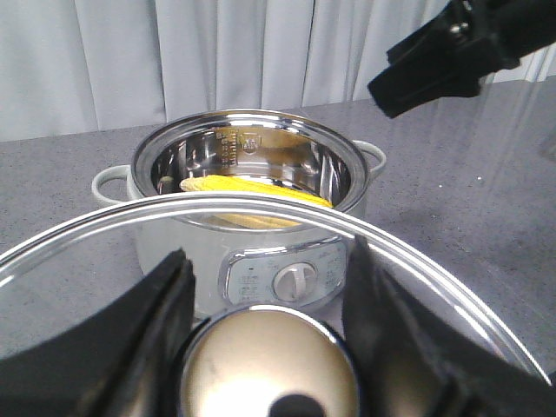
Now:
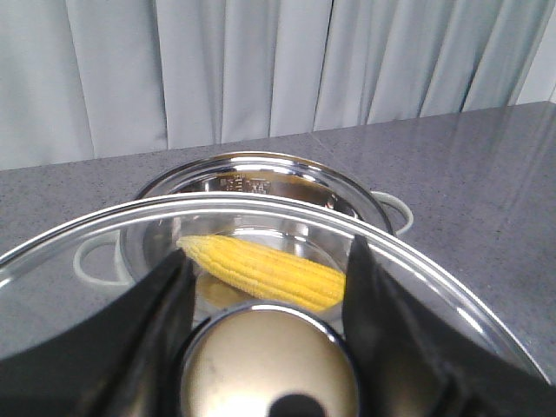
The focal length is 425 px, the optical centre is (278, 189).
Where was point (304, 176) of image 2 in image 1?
[289, 129]
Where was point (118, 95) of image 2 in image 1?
[120, 69]
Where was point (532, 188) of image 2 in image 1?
[502, 152]
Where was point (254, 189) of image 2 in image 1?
[246, 143]
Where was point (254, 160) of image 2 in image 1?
[245, 116]
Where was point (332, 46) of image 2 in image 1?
[317, 24]
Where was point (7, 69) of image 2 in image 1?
[18, 44]
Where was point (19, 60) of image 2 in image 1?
[29, 35]
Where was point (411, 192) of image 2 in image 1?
[391, 156]
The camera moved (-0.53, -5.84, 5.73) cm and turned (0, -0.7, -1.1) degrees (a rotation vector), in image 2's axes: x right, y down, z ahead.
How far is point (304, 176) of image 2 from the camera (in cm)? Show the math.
Same point in image 1: (289, 129)
Lens distortion: small
With the camera's turn undone = (289, 129) rotated by (0, 0.7, 1.1) degrees = (295, 129)
Disparity in y = 129 - 176 = -47 px
Pixels from centre = 129 - 189 = -60 px
Depth = (focal length * move down - pixels from centre * move ahead) / disparity = (425 * (-5.84) - (-60) * 5.73) / (-47) = (-2482 - (-343.8)) / (-47) = -2138.2 / (-47) = 45.5 cm
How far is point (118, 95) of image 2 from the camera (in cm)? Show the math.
Same point in image 1: (120, 69)
Lens distortion: small
With the camera's turn undone = (120, 69) rotated by (0, 0.7, 1.1) degrees = (128, 67)
Disparity in y = 67 - 95 = -28 px
Pixels from centre = 67 - 189 = -122 px
Depth = (focal length * move down - pixels from centre * move ahead) / disparity = (425 * (-5.84) - (-122) * 5.73) / (-28) = (-2482 - (-699.06)) / (-28) = -1782.94 / (-28) = 63.7 cm
